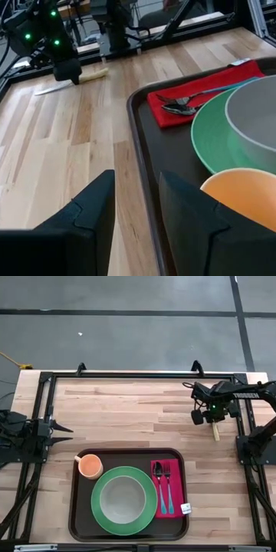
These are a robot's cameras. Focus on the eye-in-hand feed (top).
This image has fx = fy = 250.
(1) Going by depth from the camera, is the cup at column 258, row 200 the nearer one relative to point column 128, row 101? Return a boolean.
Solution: true
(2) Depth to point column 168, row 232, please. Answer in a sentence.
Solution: I'd say 9.4 cm.
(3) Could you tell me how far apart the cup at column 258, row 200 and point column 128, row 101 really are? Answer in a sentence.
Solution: They're about 33.2 cm apart.
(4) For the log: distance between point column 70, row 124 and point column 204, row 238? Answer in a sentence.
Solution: I get 49.9 cm.
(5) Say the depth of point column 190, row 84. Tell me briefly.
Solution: Looks like 53.3 cm.
